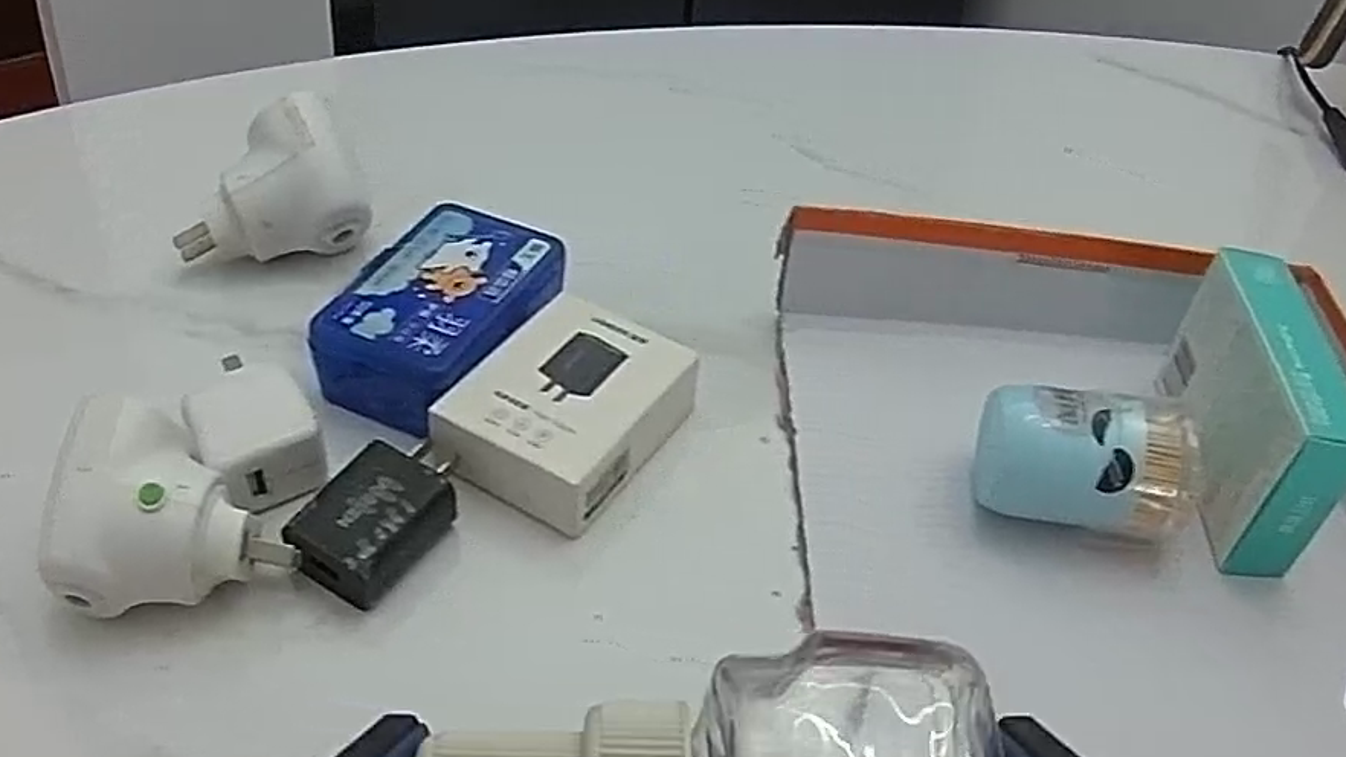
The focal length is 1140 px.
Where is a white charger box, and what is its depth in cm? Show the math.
Position in the image: (550, 425)
Endpoints: (499, 345), (636, 471)
Size in the image = sqrt((636 - 499)^2 + (471 - 345)^2) = 186 px
True size: about 6.4 cm
Depth = focal length * true size / size in the image = 1140 * 6.4 / 186 = 39.2 cm
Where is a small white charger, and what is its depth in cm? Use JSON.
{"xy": [296, 191], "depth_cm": 41.2}
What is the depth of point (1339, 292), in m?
0.514
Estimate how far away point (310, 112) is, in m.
0.419
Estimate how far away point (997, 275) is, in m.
0.432
